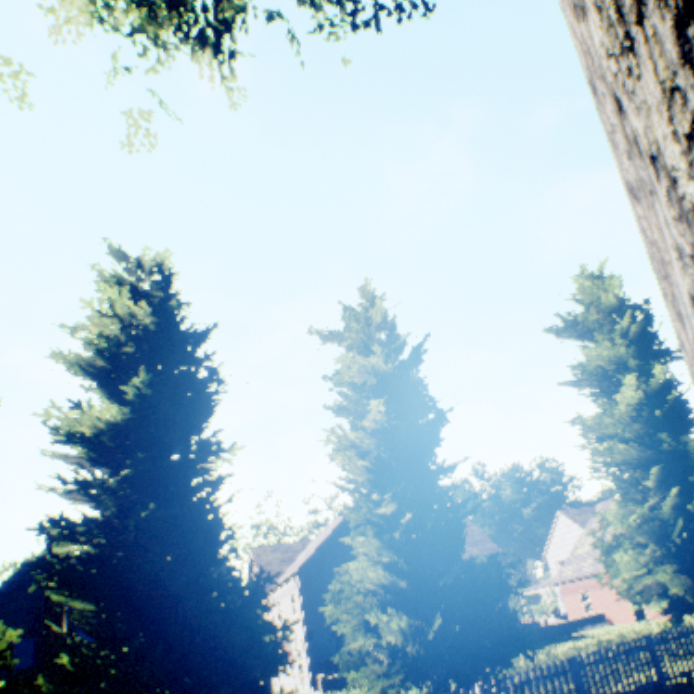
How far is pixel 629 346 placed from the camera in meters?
20.3

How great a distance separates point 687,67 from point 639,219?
38 cm

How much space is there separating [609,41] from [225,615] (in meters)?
10.7

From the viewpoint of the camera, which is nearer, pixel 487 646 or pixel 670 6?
pixel 670 6

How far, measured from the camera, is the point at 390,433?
618 inches

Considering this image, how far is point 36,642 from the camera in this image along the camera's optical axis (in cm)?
3447

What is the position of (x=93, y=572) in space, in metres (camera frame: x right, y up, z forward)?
(-4.68, -4.30, 11.44)

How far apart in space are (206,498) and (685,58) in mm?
12177

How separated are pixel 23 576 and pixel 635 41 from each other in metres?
42.0

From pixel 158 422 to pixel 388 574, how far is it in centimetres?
726

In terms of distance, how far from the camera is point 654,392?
18.8 m

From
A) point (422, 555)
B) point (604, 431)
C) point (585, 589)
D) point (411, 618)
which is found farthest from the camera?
point (585, 589)

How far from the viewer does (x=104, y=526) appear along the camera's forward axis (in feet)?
38.9

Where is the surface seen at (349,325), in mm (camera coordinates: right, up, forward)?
(171, 528, 17753)

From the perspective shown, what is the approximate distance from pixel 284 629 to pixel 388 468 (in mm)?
4659

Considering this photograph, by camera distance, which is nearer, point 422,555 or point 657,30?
point 657,30

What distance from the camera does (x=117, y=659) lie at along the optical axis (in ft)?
33.4

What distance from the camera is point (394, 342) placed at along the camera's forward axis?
18.4 m

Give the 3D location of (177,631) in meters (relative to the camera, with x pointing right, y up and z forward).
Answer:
(-3.25, -5.60, 11.56)

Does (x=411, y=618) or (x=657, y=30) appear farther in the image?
(x=411, y=618)

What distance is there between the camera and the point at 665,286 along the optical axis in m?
1.54

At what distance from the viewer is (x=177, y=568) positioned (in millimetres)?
11330

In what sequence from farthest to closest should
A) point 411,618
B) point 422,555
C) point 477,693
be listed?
point 422,555
point 411,618
point 477,693
